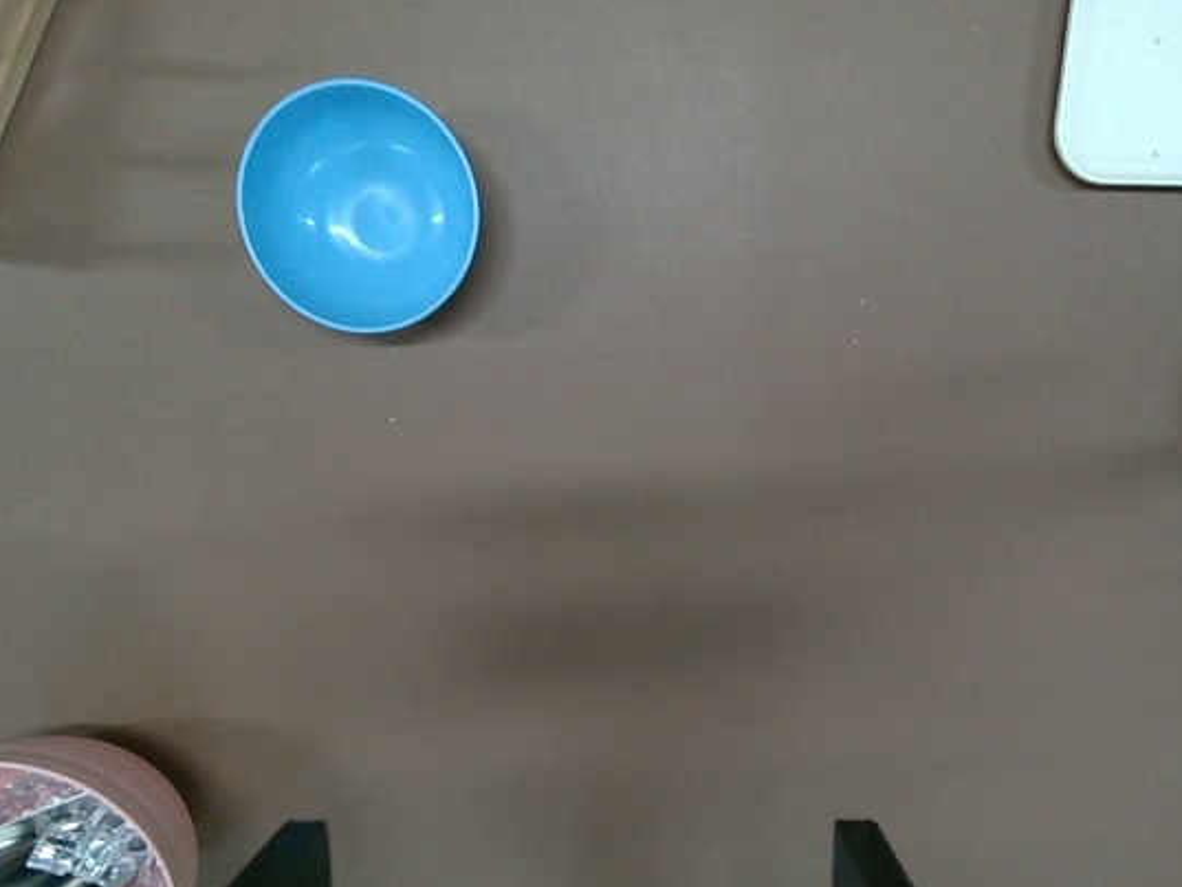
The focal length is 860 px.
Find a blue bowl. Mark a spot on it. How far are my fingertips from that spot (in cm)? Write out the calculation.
Where the fingertips would meet: at (584, 838), depth ≈ 16.4 cm
Blue bowl: at (357, 205), depth ≈ 50.7 cm
Ahead = object depth - fingertip depth = 50.7 - 16.4 = 34.3 cm
Right of the fingertips ≈ -15.7 cm
Down from the fingertips ≈ -24.7 cm
Total distance = √(ahead² + right² + down²) = √(34.3² + (-15.7)² + (-24.7)²) = 45.1 cm
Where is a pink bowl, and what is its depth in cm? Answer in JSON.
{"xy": [60, 857], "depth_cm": 58.1}
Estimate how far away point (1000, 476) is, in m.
0.56
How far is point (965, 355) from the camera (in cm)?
54.5
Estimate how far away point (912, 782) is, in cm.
62.2
